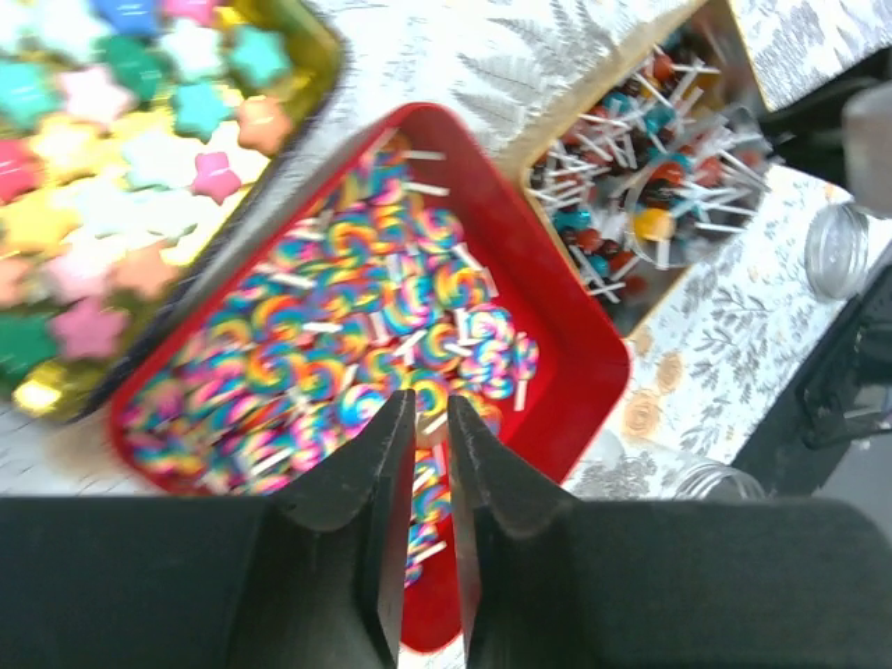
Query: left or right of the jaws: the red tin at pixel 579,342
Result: Right
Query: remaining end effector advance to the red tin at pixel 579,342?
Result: 116 millimetres
